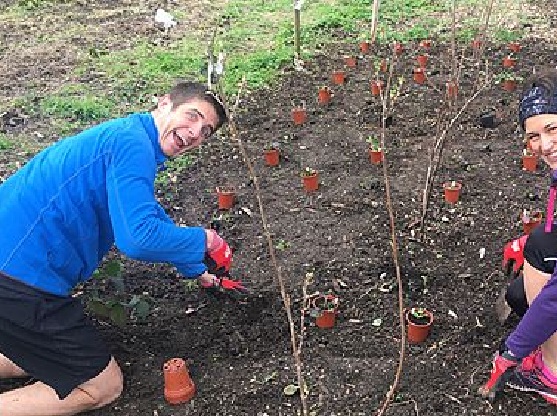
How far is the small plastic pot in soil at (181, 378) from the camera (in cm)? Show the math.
Edges: (178, 358), (178, 404)
Real size ≈ 17.9 cm
Size in the image = 404 - 358 = 46 px
Focal length ≈ 650 px
Distance = focal length * real size / size in the image = 650 * 17.9 / 46 = 252.9 cm
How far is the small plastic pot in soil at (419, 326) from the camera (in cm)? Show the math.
Edges: (418, 307), (418, 344)
Real size ≈ 15.9 cm
Size in the image = 344 - 307 = 37 px
Distance = focal length * real size / size in the image = 650 * 15.9 / 37 = 279.3 cm
